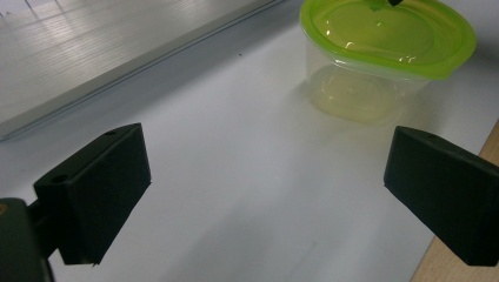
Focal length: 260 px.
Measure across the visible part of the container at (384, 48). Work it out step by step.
True size ≈ 12.1 cm
Opposite edges: (307, 61), (464, 61)
Apparent size = 464 - 307 = 157 px
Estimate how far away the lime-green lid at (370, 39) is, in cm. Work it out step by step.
True size ≈ 10.0 cm
Opposite edges: (311, 39), (474, 39)
Apparent size = 474 - 311 = 163 px
Distance = focal length × true size / apparent size = 260 × 10.0 / 163 = 16.0 cm
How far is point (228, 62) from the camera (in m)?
0.234
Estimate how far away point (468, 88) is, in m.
0.221
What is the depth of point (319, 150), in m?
0.177
